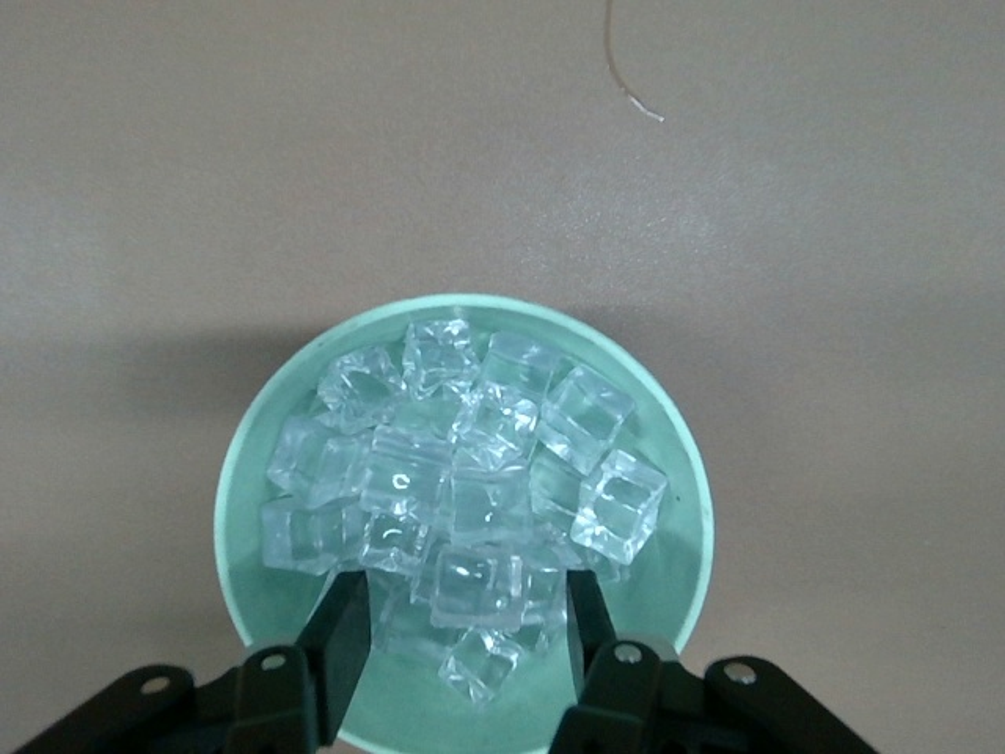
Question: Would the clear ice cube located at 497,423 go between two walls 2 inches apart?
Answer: yep

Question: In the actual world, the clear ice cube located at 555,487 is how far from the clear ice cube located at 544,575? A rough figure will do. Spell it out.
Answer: one inch

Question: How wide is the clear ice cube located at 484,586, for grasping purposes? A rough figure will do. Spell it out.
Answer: one inch

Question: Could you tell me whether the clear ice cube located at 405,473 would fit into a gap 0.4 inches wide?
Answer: nope

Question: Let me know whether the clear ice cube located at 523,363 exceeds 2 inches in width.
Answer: nope

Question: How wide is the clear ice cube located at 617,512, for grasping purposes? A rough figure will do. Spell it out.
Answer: one inch

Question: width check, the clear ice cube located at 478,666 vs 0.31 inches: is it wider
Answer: yep

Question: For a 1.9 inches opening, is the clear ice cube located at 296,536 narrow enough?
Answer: yep

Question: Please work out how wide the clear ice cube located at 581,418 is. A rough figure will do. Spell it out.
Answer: one inch

